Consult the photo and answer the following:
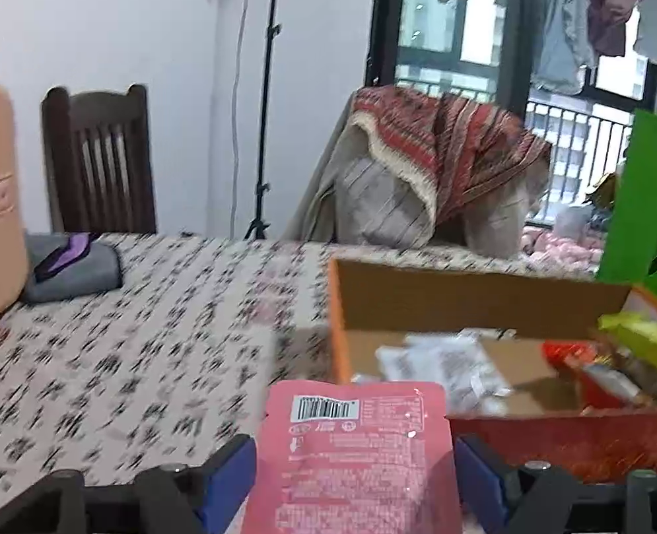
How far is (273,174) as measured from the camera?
70.47 inches

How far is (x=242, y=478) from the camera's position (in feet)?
0.402

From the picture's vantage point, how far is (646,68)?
3.209m

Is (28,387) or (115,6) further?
(115,6)

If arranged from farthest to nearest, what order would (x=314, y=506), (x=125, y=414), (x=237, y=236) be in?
(x=237, y=236) → (x=125, y=414) → (x=314, y=506)

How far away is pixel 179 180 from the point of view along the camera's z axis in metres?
1.547

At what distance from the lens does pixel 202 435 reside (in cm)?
30.5

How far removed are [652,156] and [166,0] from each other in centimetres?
125.3

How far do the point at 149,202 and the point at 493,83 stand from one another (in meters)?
1.689

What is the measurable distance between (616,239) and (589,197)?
3380 millimetres

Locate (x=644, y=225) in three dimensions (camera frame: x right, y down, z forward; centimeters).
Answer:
(42.5, -6.8, 57.3)

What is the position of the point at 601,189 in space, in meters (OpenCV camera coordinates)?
(2.120, -0.660, 3.440)

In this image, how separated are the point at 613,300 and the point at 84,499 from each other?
1.701 ft

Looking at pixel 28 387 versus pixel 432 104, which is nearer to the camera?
pixel 28 387

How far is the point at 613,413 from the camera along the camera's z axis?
0.770ft

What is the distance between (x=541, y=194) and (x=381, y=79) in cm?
90.8

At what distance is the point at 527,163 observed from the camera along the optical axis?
1.157 m

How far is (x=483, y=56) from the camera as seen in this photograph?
2.031 m

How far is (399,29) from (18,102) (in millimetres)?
1597

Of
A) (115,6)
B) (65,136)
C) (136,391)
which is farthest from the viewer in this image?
(115,6)

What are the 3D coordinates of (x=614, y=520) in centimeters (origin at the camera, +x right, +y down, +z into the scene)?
(5.7, 4.9, 7.6)

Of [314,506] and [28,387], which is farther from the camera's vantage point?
[28,387]

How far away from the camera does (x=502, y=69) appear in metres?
1.929
